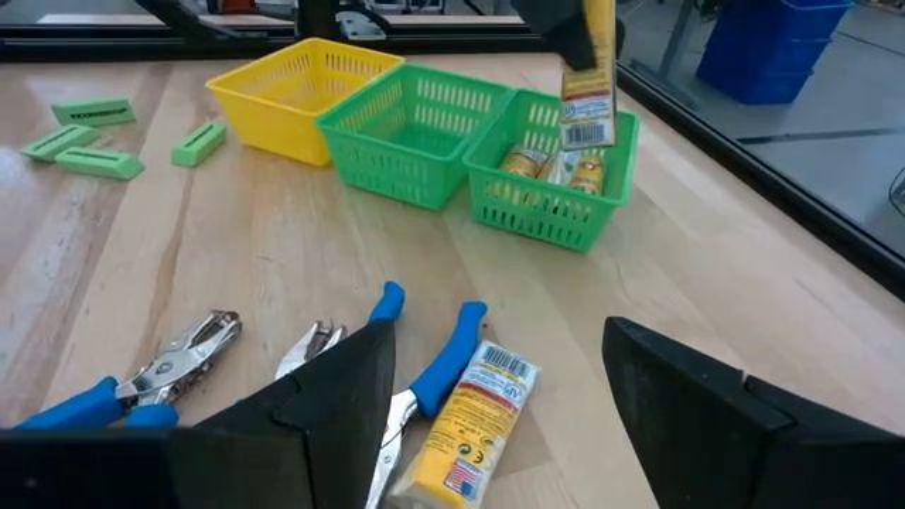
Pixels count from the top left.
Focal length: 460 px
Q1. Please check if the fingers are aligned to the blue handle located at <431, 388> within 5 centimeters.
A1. No.

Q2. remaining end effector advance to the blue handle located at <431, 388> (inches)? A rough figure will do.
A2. 4 inches.

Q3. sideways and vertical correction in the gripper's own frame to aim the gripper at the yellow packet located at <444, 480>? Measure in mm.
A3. 15 millimeters to the left and 96 millimeters down.

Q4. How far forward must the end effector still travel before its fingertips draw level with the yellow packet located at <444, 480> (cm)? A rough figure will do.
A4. 5 centimeters.

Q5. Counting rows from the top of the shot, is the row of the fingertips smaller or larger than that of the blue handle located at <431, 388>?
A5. The row number is smaller for the fingertips.

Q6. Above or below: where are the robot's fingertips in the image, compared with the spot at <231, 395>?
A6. In the image, the robot's fingertips are above the spot at <231, 395>.

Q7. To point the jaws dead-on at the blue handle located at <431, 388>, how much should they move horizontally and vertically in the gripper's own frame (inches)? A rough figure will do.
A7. 1 inch to the left and 3 inches down.

